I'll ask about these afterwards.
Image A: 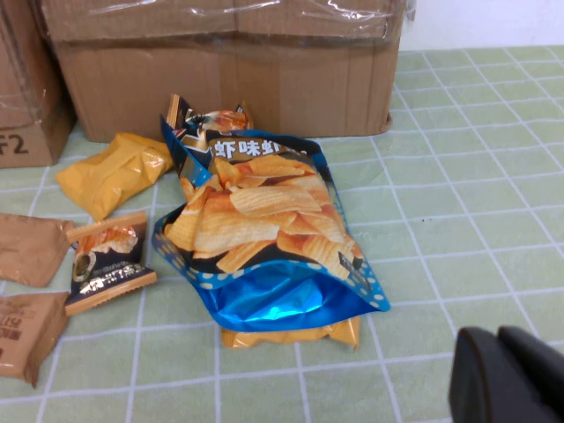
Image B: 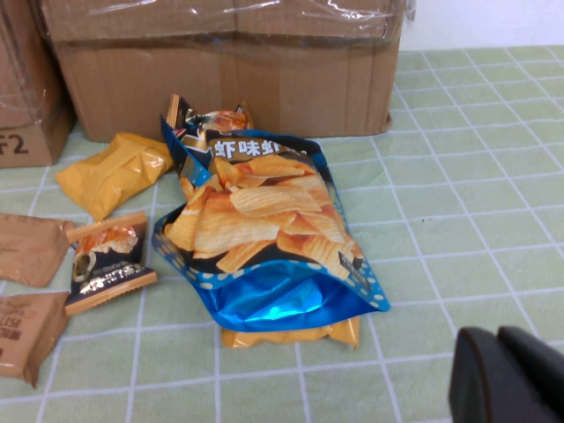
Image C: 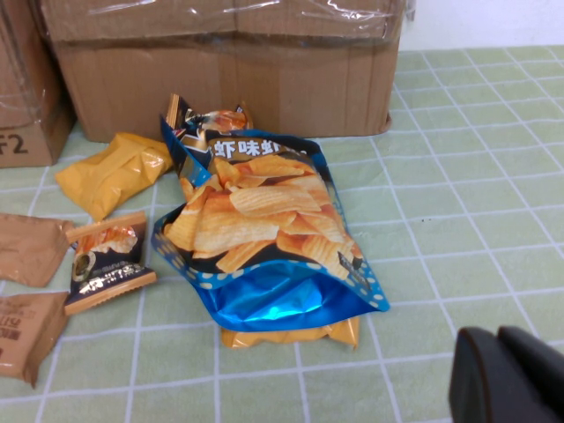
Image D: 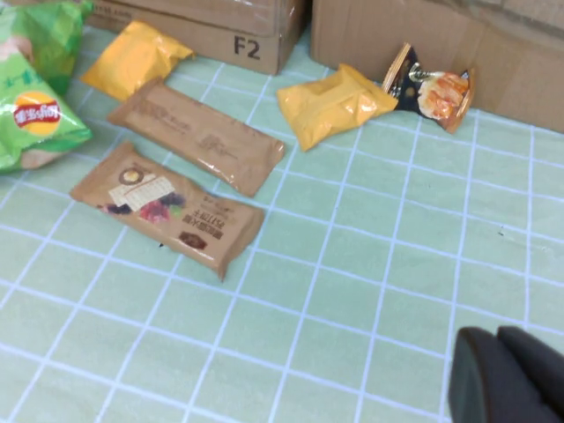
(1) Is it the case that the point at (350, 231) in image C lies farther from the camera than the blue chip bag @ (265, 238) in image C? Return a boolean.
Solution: True
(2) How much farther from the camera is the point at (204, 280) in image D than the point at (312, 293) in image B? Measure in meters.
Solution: 0.056 metres
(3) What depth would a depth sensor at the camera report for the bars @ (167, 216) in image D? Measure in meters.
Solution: 0.382 metres
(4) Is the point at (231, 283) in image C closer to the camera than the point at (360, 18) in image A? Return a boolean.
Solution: True
